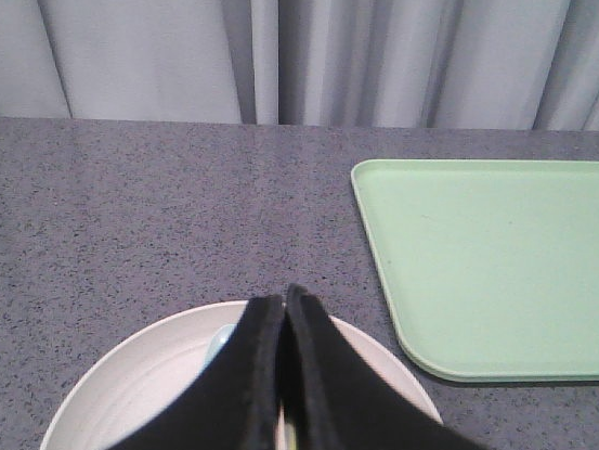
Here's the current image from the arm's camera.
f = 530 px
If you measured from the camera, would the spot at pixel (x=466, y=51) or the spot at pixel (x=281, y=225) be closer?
the spot at pixel (x=281, y=225)
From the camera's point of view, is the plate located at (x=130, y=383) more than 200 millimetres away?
yes
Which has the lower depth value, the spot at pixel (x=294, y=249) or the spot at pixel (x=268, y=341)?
the spot at pixel (x=268, y=341)
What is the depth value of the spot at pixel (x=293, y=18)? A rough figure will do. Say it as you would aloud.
five hundred eighty-two millimetres
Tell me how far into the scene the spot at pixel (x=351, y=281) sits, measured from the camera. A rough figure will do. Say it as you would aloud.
four hundred three millimetres
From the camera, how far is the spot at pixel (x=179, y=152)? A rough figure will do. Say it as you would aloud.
five hundred fifty-four millimetres
